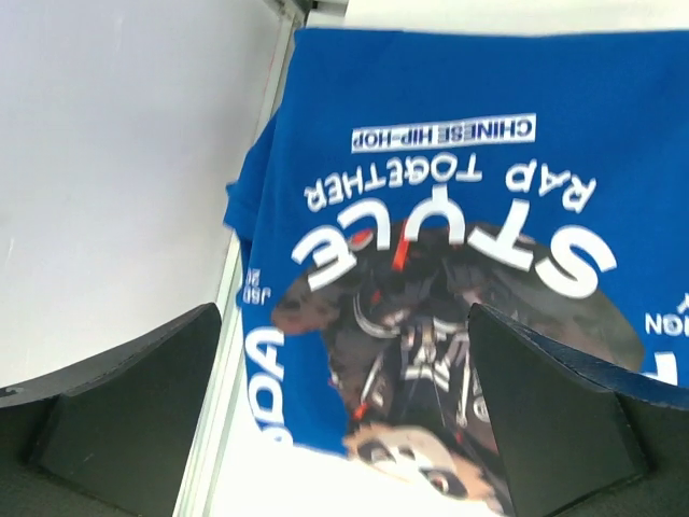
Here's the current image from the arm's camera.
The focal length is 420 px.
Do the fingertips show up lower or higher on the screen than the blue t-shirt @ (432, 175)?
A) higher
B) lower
B
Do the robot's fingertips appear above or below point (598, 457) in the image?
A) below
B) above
B
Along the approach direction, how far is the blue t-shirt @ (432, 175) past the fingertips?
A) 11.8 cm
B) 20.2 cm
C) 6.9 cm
A
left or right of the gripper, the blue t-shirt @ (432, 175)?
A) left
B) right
B
